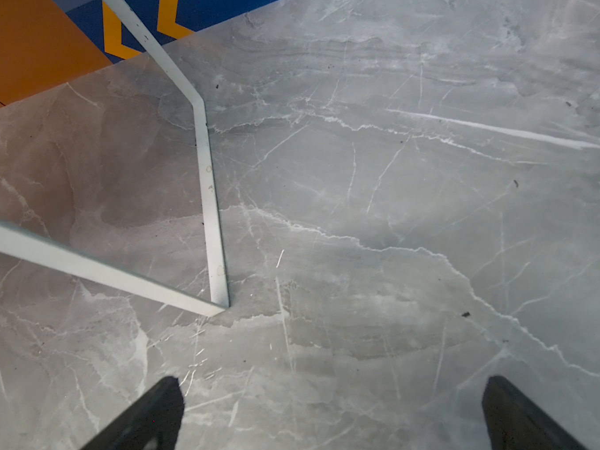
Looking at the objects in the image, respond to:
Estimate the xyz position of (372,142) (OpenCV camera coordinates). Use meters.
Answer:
(0.053, -0.055, 0.209)

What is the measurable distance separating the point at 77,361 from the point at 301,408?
0.554ft

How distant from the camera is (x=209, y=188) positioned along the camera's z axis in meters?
0.249

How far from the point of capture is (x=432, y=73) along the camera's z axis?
8.48 inches

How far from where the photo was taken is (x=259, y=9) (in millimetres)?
350

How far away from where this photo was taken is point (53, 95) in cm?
43.9

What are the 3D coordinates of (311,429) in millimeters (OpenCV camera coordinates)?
(7, 96, 150)

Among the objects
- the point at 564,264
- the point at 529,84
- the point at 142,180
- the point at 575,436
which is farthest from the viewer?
the point at 142,180

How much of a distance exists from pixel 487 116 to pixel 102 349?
11.80 inches

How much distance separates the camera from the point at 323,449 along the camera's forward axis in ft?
0.473

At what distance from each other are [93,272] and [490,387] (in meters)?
0.149

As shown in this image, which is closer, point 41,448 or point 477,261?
point 477,261

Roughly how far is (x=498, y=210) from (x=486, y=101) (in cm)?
7.9

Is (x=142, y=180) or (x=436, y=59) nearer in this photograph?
(x=436, y=59)

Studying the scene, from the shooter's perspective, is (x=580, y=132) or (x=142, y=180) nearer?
(x=580, y=132)

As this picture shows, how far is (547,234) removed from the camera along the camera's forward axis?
0.465ft

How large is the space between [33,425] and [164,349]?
9.9 cm

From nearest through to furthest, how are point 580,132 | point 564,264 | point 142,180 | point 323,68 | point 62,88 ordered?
1. point 564,264
2. point 580,132
3. point 323,68
4. point 142,180
5. point 62,88

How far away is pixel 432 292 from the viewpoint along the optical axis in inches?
6.02

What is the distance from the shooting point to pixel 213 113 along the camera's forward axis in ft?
0.965

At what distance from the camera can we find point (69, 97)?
0.419 meters

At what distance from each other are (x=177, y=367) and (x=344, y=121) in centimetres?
19.4

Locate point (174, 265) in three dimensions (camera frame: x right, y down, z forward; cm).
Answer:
(-9.0, 2.7, 23.1)
